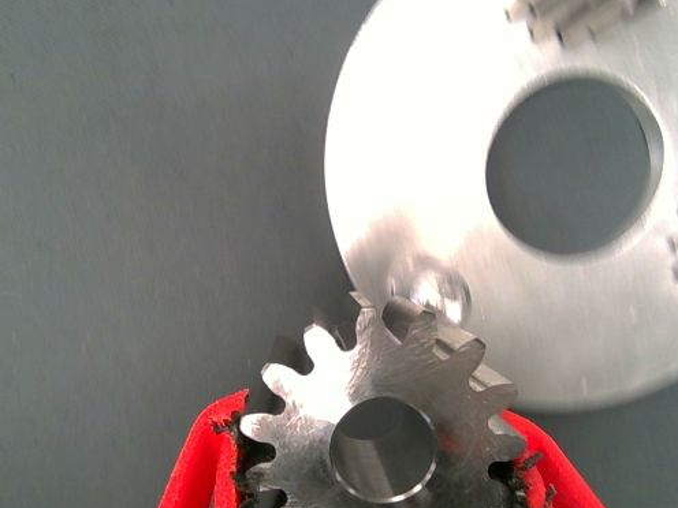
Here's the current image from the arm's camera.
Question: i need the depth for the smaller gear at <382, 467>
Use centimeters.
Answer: Approximately 8.3 cm.

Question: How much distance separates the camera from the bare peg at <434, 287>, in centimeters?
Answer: Approximately 15.3 cm.

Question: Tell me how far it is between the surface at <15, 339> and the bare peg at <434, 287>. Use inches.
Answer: Approximately 4.9 in.

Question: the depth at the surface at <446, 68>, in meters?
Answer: Approximately 0.147 m.

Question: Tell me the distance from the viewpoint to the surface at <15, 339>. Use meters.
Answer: Approximately 0.154 m.

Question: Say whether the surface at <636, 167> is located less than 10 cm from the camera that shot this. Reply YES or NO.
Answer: NO.

